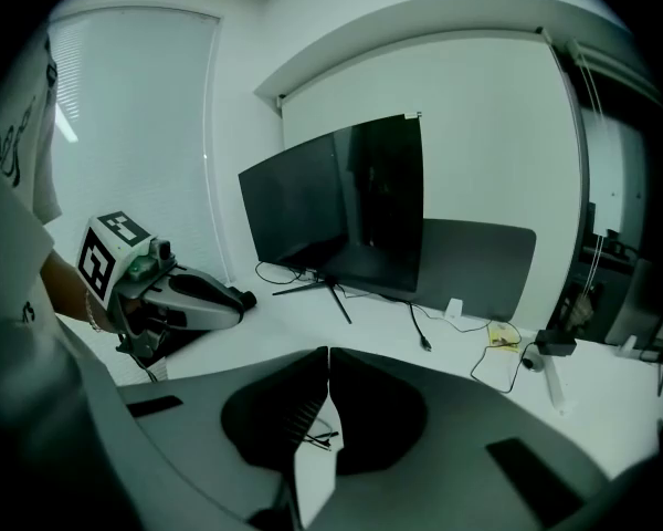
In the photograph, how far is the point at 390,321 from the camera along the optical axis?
43.0 centimetres

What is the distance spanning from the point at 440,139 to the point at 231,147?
0.94 m

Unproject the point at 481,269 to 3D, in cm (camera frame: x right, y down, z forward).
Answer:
(35.9, 1.0, 32.6)

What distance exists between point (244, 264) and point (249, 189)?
1.475ft

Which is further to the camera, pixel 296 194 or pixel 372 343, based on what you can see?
pixel 296 194

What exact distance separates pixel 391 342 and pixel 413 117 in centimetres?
47.0

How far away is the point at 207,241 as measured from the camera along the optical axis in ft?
2.39

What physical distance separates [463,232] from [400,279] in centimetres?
18.6

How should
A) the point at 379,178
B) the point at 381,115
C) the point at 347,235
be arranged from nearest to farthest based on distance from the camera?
the point at 379,178
the point at 347,235
the point at 381,115

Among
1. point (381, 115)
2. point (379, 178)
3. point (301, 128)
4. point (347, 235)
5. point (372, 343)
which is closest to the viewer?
point (379, 178)

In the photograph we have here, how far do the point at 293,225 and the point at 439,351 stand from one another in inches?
20.41

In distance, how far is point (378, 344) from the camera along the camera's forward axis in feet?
1.19

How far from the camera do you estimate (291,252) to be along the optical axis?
1.874 feet

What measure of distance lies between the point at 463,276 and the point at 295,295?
529 millimetres

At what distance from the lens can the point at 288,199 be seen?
0.48 m

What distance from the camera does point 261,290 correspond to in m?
0.66

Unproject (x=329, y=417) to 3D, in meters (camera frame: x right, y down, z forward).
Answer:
(-0.001, 0.249, 0.220)

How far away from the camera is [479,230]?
305 millimetres

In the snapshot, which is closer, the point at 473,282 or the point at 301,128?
the point at 473,282

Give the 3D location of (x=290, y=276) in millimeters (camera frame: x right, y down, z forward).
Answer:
(-192, 49, 761)

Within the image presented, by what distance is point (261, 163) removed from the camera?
1.563ft

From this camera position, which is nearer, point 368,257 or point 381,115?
point 368,257

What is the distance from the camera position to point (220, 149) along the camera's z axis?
0.64m
